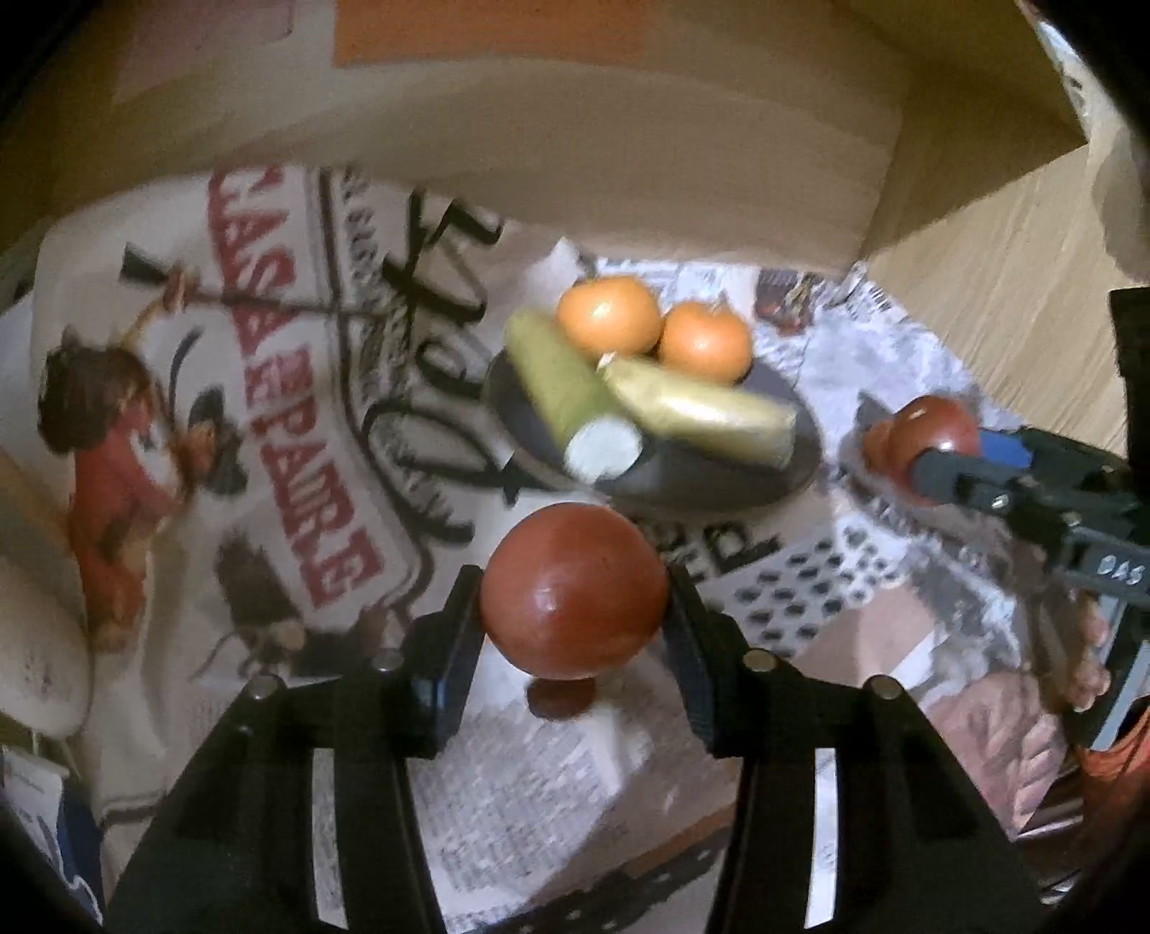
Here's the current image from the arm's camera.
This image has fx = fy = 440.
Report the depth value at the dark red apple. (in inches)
3.6 inches
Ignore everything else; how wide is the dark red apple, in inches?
1.6 inches
